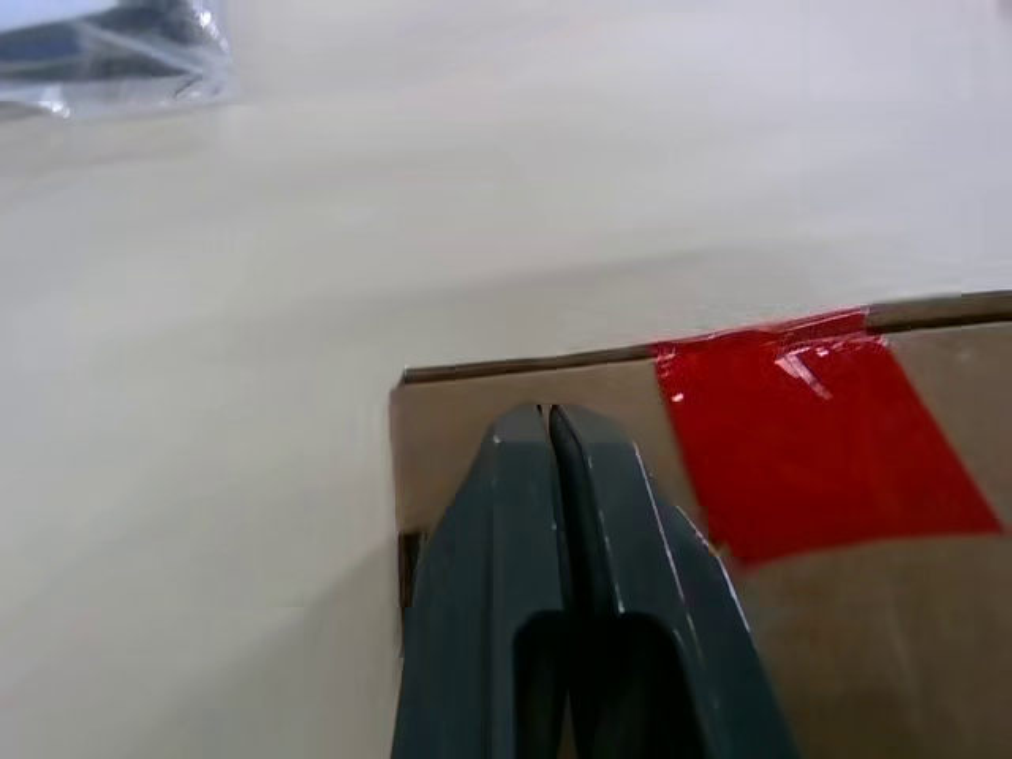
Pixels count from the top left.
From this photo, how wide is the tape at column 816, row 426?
4.2cm
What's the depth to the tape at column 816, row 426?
10.2cm
